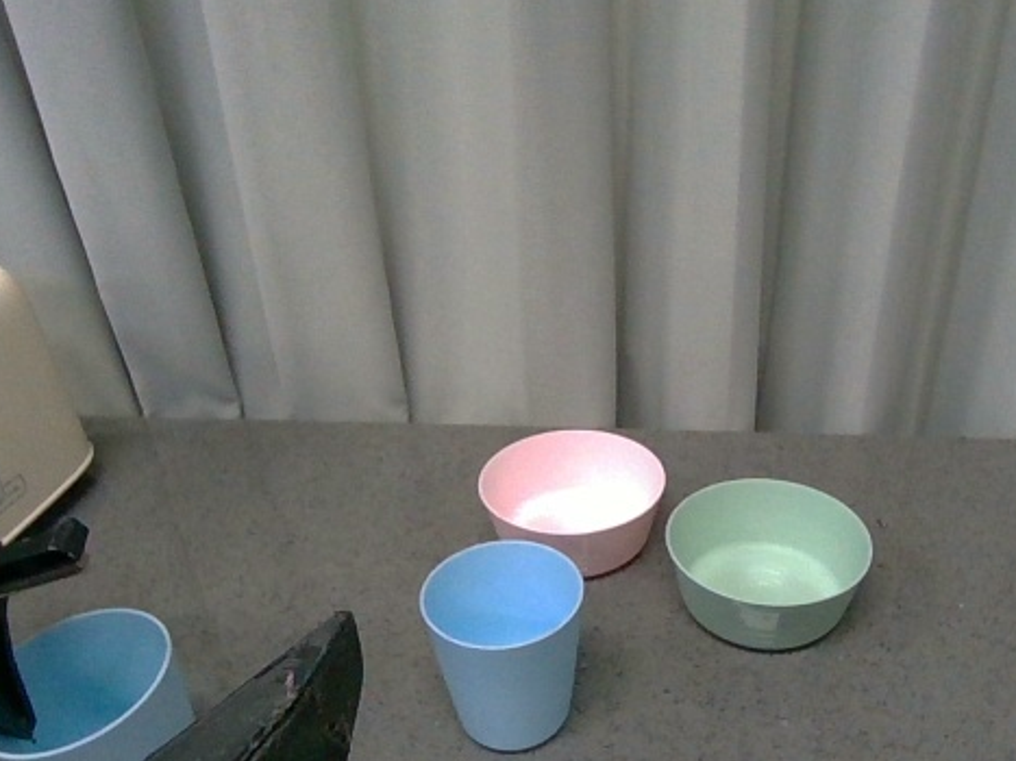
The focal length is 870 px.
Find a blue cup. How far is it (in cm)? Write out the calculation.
Pixel: (499, 605)
Edge pixels: (488, 747), (506, 541)
Span in pixels = sqrt((506 - 488)**2 + (747 - 541)**2) = 207 px
True span ~ 10.0 cm
Distance = focal length * true span / span in pixels = 870 * 10.0 / 207 = 42.0 cm
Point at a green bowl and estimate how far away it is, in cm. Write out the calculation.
Pixel: (773, 555)
Edge pixels: (675, 564), (869, 564)
Span in pixels = 869 - 675 = 194 px
True span ~ 11.4 cm
Distance = focal length * true span / span in pixels = 870 * 11.4 / 194 = 51.1 cm
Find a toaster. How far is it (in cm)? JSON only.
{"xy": [1, 396], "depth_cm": 54.3}
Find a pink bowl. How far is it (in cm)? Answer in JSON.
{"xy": [579, 494], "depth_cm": 60.8}
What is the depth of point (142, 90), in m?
0.579
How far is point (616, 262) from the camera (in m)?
0.668
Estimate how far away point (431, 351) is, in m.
0.696
